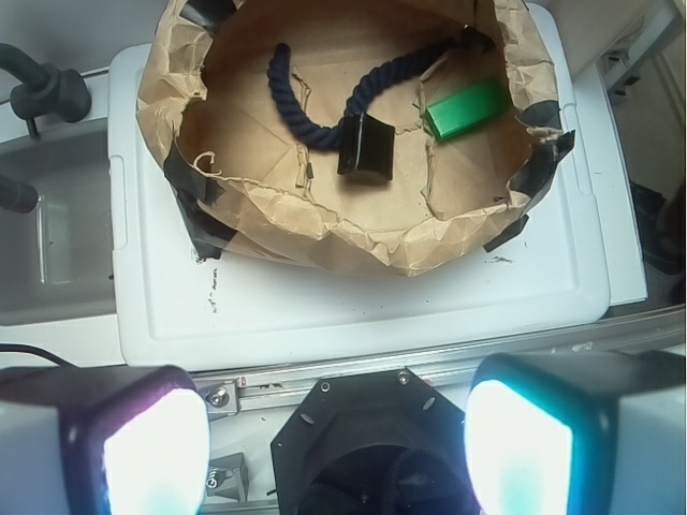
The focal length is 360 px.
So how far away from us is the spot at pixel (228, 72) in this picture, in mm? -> About 303 mm
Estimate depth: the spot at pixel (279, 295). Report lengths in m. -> About 0.288 m
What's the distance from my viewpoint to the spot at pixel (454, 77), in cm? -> About 29.4 cm
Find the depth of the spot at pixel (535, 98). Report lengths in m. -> About 0.193 m
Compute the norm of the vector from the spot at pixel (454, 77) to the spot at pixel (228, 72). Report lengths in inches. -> About 7.7 in
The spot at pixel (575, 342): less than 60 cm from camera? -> Yep
